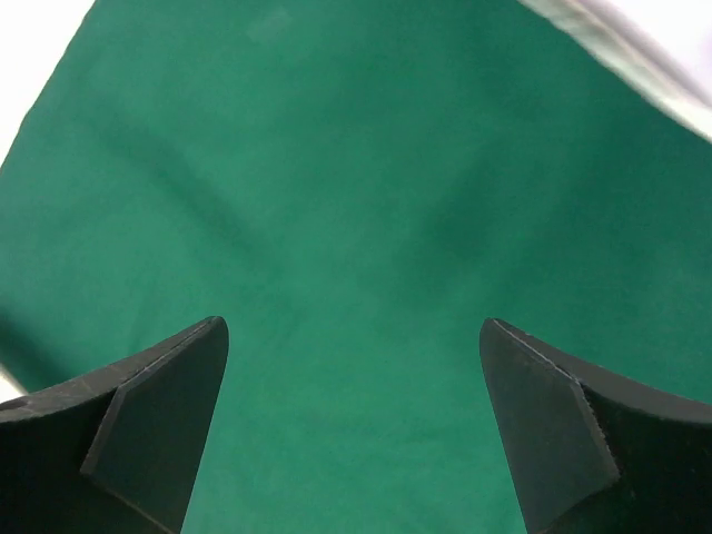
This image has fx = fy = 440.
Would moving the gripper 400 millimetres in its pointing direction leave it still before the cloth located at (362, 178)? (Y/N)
N

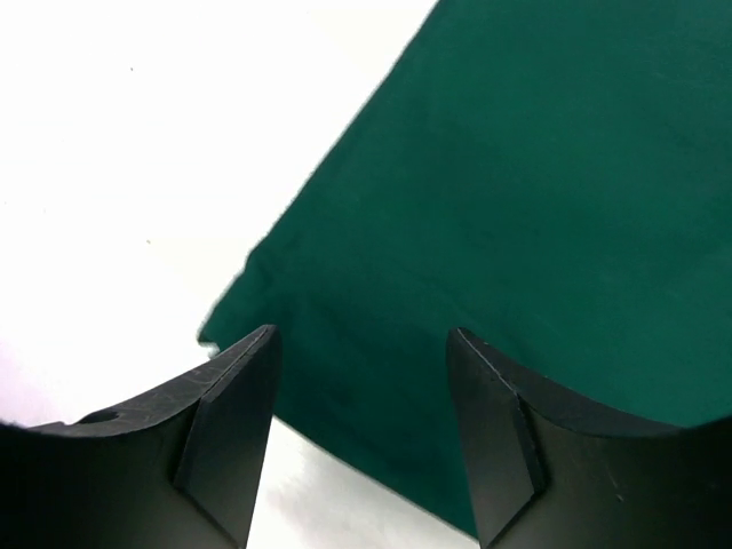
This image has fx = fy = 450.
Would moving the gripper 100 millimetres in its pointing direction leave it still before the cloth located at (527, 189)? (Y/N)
N

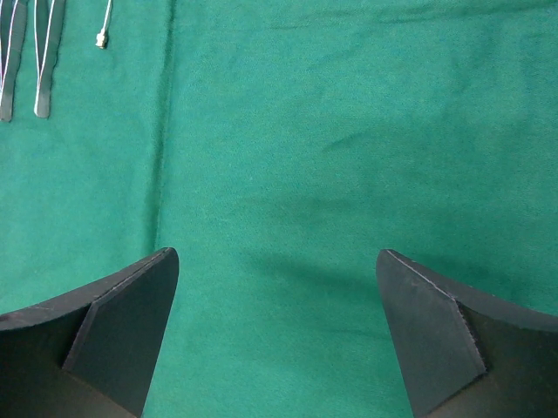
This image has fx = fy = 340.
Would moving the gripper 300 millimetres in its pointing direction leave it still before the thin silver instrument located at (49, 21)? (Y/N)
N

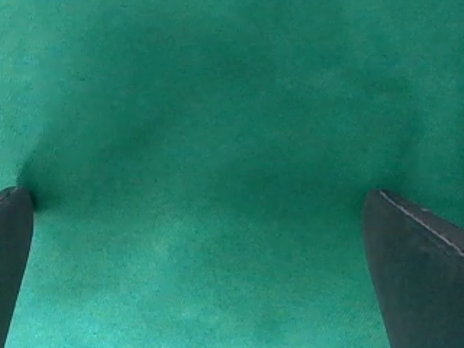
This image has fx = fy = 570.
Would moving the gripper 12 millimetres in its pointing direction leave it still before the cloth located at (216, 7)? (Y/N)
Y

